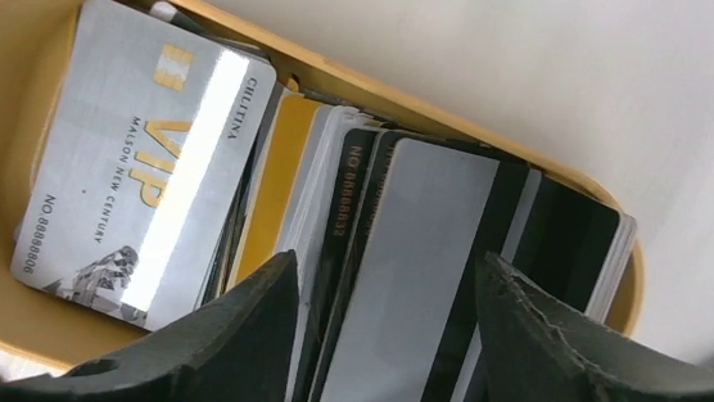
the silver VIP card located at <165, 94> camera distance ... 15 cm
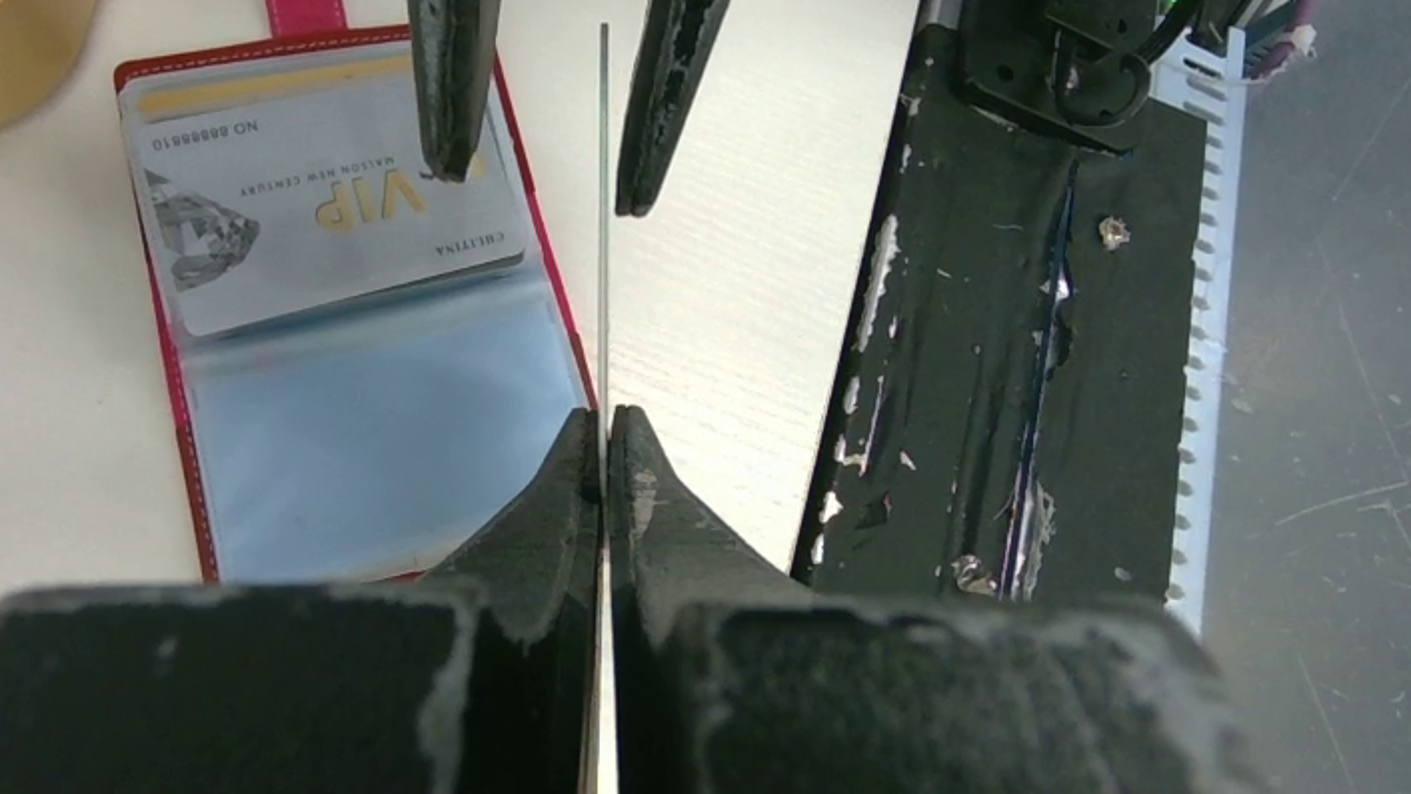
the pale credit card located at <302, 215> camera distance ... 22 cm
